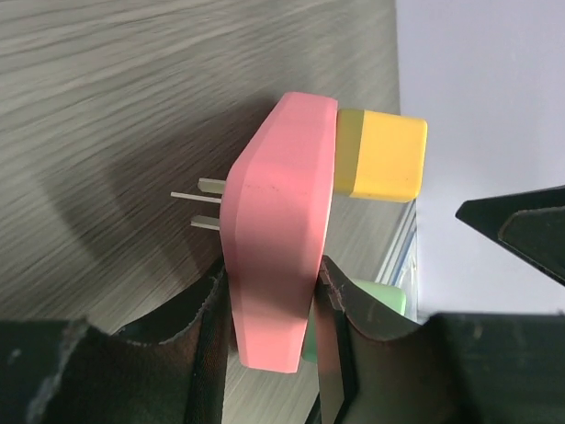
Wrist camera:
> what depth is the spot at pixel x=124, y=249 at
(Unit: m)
Close to 0.132 m.
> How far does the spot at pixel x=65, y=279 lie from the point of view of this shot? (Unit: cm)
The camera is 11.4 cm from the spot at pixel x=65, y=279.
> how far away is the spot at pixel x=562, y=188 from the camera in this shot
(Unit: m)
Close to 0.217 m.
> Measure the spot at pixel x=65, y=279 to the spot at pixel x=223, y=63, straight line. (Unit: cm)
My estimate is 11.4 cm.
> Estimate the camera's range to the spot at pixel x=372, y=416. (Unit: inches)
2.5 in from the camera.
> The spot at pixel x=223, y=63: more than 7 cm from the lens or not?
yep
